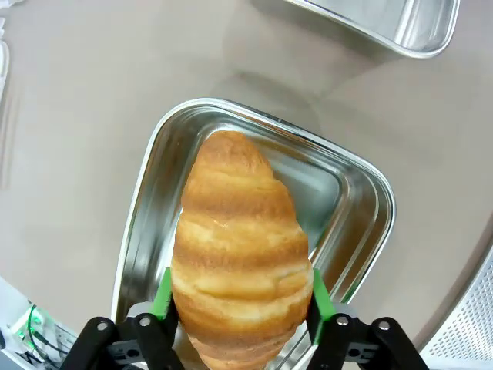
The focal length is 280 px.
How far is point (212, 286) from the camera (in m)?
0.10
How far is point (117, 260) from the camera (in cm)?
21.6
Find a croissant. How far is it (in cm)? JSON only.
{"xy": [240, 231], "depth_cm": 9.8}
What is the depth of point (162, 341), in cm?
8.1
